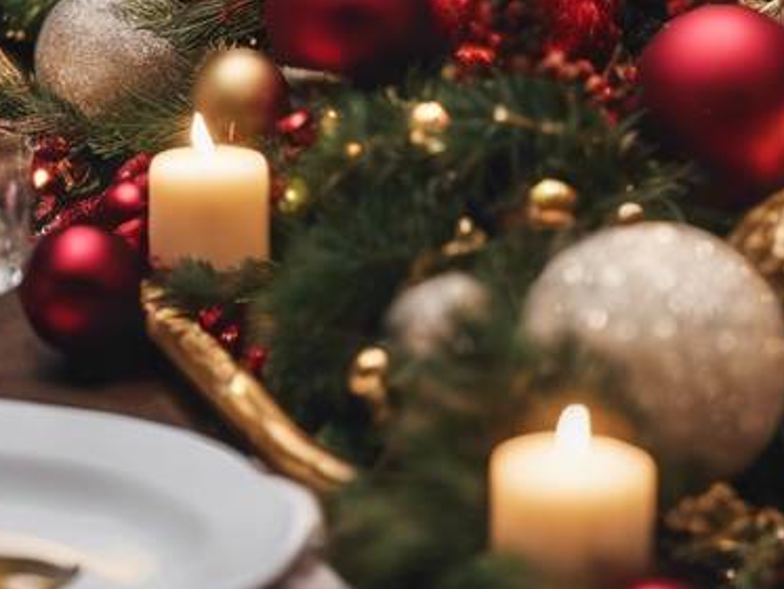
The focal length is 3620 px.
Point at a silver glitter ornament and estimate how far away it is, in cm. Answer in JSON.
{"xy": [675, 337], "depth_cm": 102.6}
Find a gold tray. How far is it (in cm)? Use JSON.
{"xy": [164, 318], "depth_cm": 113.8}
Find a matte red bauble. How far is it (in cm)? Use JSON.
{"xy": [734, 99], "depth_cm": 112.5}
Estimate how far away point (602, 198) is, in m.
1.100
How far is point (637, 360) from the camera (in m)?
1.024
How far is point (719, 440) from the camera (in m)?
1.032
